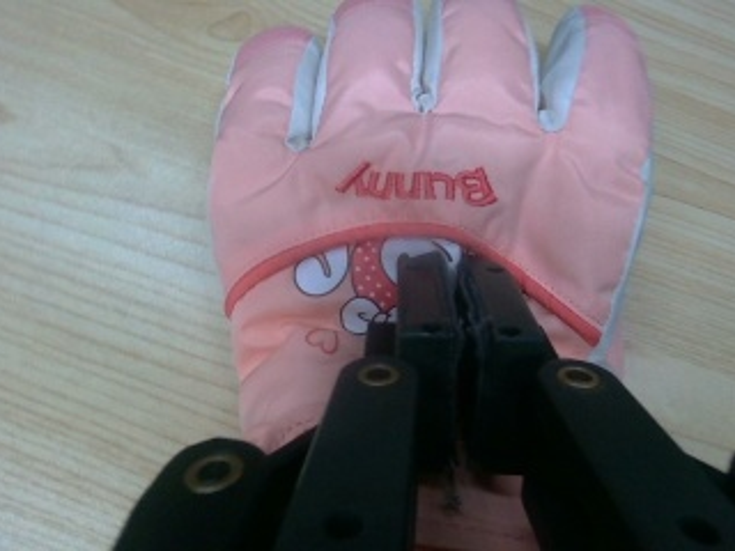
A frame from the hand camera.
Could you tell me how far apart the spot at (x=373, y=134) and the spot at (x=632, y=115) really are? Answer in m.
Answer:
That's roughly 0.05 m.
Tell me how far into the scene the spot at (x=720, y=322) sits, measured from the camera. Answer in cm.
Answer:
About 14 cm.
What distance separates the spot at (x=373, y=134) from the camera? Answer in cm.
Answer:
About 10 cm.
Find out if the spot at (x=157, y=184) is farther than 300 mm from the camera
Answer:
no
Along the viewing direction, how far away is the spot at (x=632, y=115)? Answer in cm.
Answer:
It's 10 cm away.
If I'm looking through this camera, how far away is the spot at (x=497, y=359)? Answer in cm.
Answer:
Estimated at 7 cm.
